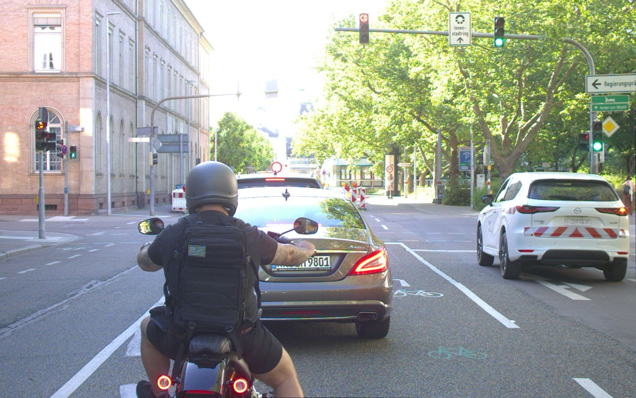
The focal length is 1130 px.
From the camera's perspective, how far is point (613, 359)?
987 centimetres

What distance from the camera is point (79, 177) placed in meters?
48.3

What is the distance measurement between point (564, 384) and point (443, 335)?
105 inches

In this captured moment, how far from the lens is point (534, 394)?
26.9 ft

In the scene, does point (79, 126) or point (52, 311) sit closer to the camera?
point (52, 311)

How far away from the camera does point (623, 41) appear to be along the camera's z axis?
49.8 meters

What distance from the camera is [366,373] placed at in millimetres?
8881

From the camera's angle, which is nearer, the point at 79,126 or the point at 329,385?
the point at 329,385

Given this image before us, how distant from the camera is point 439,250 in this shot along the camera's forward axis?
2475cm

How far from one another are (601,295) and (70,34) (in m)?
36.9

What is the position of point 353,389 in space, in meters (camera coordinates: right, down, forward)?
(0.28, 1.40, 8.28)

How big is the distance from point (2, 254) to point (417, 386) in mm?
16547

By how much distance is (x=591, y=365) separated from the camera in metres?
9.43

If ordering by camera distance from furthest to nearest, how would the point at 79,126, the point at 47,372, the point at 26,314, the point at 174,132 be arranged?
the point at 174,132 > the point at 79,126 > the point at 26,314 > the point at 47,372

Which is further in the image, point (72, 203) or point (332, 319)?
point (72, 203)

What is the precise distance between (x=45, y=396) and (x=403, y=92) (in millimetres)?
62411

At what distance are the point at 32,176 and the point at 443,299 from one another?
36.6 m

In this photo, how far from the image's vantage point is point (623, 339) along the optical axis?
36.4 feet

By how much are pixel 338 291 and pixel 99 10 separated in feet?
133

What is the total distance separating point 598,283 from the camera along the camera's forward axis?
17158 millimetres

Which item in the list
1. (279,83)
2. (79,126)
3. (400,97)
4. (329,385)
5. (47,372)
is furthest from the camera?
(400,97)

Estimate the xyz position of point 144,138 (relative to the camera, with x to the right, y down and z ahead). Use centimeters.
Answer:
(-783, -258, 5198)

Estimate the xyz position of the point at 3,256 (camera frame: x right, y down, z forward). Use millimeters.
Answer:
(-6305, 1237, 22900)
